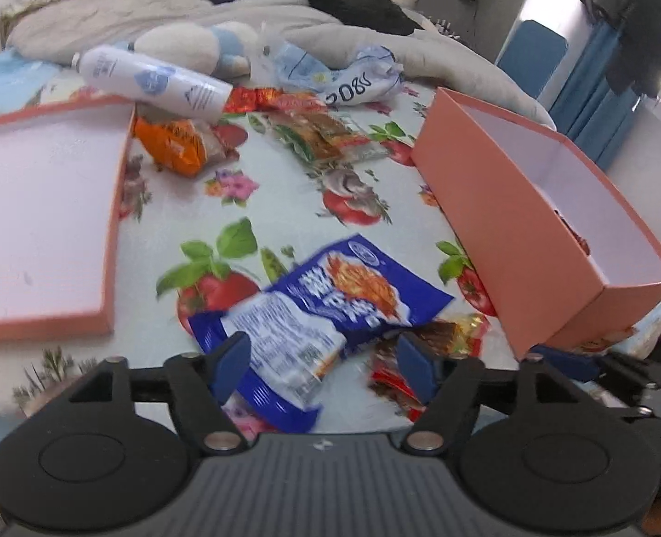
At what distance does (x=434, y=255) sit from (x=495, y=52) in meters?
1.940

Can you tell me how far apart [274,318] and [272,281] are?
0.051 meters

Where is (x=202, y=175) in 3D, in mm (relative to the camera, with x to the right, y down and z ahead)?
(-135, -97, 336)

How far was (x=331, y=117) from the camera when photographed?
46.1 centimetres

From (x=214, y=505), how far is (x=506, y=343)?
318mm

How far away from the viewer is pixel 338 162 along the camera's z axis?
1.363 ft

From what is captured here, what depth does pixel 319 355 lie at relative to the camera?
21.1 centimetres

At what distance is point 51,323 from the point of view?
6.68 inches

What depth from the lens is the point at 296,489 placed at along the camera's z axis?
0.158 feet

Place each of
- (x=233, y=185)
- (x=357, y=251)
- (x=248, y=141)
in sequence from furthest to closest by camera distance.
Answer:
(x=248, y=141) → (x=233, y=185) → (x=357, y=251)

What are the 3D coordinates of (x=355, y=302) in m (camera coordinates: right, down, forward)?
(0.018, 0.025, 0.252)

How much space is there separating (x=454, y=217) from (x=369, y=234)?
0.384ft

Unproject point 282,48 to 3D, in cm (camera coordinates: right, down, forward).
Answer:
(-8.1, -38.0, 50.5)

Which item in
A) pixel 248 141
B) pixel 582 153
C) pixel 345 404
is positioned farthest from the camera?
pixel 582 153

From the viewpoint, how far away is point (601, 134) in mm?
1606

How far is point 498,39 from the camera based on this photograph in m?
1.504

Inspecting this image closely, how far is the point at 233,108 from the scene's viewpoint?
0.436 metres

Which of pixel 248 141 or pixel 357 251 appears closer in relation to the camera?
pixel 357 251

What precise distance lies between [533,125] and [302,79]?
0.399m

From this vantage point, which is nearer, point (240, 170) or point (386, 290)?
point (386, 290)

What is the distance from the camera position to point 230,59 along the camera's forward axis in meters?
0.431

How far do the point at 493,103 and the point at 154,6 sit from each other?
952mm

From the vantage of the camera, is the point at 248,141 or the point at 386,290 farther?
the point at 248,141
